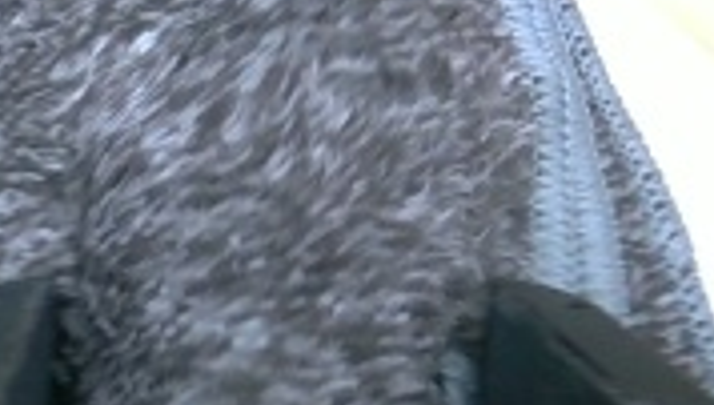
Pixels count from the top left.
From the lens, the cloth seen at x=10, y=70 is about 0.111 m away.
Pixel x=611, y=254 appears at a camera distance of 0.108 m.
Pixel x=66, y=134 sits 0.106 m from the camera.
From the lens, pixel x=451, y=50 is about 0.113 m away.
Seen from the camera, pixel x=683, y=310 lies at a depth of 0.108 m.
